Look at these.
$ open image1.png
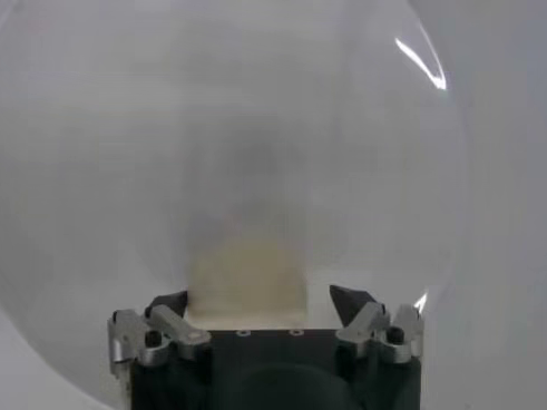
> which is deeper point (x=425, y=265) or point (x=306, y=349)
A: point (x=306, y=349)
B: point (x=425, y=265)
B
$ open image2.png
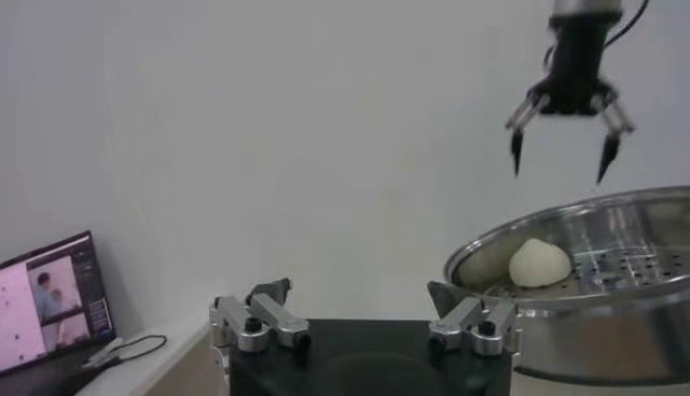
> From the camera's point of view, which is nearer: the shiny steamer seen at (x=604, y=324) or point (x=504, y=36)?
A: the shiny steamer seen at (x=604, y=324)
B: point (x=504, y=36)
A
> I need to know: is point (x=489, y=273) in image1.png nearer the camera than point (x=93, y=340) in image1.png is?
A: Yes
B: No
B
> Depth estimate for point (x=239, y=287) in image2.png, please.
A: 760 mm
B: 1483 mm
A
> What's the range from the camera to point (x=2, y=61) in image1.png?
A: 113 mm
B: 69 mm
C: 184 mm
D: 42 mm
C
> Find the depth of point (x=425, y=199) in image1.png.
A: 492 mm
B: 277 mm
B
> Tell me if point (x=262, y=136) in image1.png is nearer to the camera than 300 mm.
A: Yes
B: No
A
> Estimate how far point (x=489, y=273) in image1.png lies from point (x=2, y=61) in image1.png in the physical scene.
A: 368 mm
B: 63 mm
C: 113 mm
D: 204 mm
A
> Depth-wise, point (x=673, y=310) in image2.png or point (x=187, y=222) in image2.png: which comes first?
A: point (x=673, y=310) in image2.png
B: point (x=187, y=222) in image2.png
A
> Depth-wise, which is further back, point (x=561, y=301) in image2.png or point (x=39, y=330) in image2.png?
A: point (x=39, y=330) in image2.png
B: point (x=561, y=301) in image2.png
A
